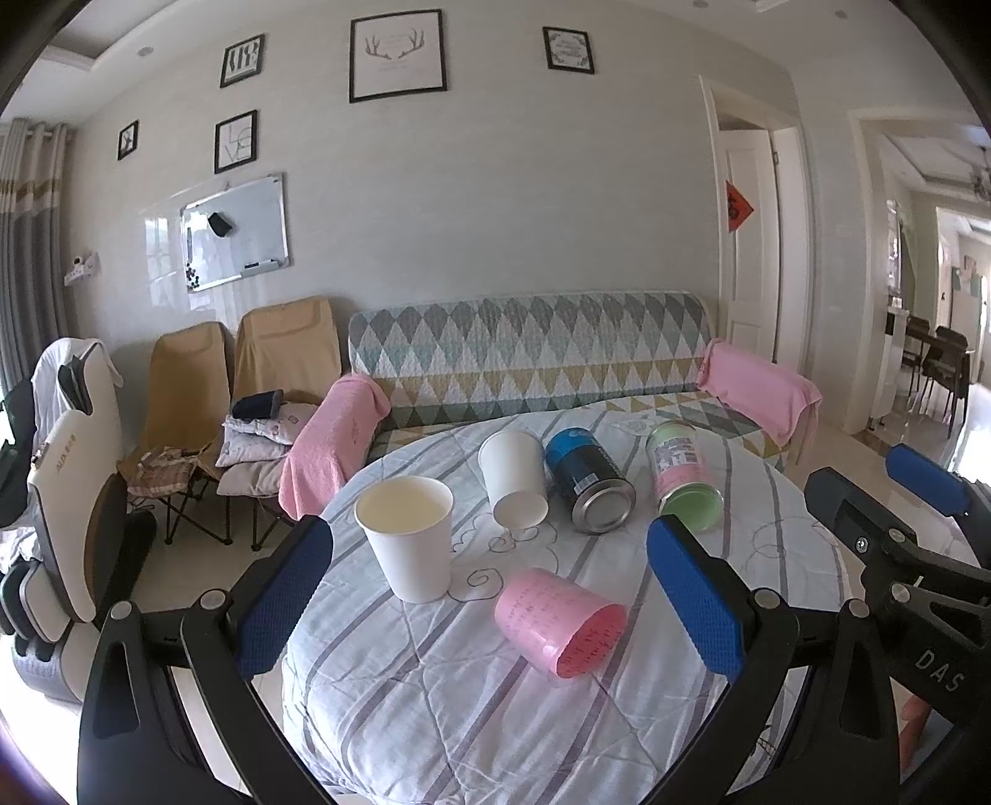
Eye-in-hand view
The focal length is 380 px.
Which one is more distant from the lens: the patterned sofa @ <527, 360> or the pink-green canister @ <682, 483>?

the patterned sofa

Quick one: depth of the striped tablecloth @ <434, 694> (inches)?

7.6 inches

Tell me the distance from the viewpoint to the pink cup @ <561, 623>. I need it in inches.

7.5 inches

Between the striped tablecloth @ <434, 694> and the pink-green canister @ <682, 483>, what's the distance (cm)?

25.5 centimeters

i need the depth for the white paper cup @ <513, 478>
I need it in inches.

13.5 inches

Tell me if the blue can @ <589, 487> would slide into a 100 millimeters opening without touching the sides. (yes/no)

yes

